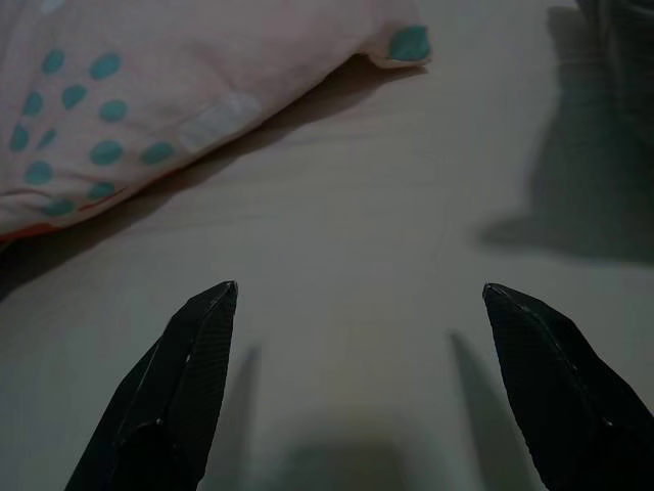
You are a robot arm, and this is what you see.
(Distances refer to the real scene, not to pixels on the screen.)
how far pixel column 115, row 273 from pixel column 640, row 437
~22.1 centimeters
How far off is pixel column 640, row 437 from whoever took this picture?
~6.1 centimeters
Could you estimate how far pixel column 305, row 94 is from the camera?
~29.4 centimeters
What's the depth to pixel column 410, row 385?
~14.6 centimeters
